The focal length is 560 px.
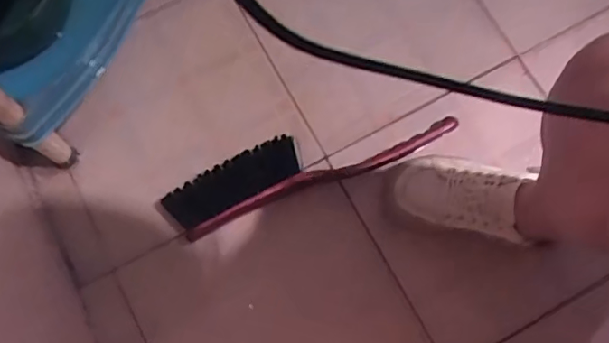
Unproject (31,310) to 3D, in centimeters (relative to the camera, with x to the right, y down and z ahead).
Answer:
(-28.1, 14.4, 57.7)

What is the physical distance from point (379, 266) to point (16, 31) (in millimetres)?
478

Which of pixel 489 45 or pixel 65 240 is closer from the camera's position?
pixel 65 240

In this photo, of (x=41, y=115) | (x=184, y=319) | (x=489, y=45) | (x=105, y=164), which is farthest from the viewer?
(x=489, y=45)

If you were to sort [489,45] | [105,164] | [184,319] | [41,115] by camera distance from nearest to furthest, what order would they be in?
1. [41,115]
2. [184,319]
3. [105,164]
4. [489,45]

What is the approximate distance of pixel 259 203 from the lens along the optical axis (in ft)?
2.213

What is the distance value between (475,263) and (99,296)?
459mm

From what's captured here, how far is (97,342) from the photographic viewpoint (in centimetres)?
66.4

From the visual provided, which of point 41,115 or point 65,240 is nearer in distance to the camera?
point 41,115

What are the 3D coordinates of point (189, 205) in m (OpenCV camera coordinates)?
(-0.140, 0.041, 0.683)

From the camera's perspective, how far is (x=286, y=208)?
0.679m

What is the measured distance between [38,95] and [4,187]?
129 millimetres

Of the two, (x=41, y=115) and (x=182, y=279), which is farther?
(x=182, y=279)

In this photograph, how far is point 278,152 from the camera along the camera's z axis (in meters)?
0.707

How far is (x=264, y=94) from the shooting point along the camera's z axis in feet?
2.399

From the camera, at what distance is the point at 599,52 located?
311mm

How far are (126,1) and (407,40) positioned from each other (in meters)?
0.352

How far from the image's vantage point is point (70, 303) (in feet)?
2.165

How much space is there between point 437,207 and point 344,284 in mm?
145

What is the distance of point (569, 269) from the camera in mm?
681

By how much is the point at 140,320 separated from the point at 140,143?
0.229m

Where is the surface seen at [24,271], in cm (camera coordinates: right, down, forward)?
(-30.4, 10.9, 61.0)

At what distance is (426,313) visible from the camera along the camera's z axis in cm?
67.4
